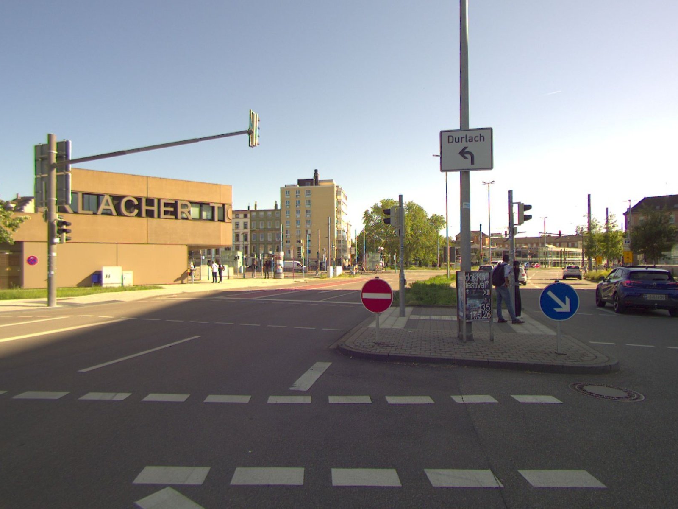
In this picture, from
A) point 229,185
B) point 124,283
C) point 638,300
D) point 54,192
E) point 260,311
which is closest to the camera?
point 260,311

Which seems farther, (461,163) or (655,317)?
(655,317)

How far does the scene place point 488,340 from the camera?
7.56 metres

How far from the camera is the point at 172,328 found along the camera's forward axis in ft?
29.6

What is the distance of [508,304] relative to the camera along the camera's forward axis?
1111 centimetres

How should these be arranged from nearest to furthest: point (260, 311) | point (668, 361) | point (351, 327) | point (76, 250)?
point (668, 361) → point (351, 327) → point (260, 311) → point (76, 250)

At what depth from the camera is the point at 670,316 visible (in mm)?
12813

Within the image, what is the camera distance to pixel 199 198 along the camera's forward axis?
1251 inches

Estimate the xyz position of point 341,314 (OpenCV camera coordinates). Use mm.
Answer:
(58, 1682, 12201)

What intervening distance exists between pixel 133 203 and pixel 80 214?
3457 mm

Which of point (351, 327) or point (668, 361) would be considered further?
point (351, 327)

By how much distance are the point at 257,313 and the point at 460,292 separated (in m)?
6.15

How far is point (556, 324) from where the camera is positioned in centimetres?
1063

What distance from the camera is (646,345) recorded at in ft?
26.6

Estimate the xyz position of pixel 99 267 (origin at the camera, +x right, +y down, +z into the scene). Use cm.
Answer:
(-1604, 85, 2743)

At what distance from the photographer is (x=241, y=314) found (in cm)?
1142

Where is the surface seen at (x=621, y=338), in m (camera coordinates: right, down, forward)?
(5.89, 1.68, 8.88)

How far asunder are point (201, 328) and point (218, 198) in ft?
83.3

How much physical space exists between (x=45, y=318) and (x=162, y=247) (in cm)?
2085

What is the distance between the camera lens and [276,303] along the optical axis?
15.0 metres

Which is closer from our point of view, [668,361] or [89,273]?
[668,361]

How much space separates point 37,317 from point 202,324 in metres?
4.33

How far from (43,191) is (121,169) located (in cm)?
1337
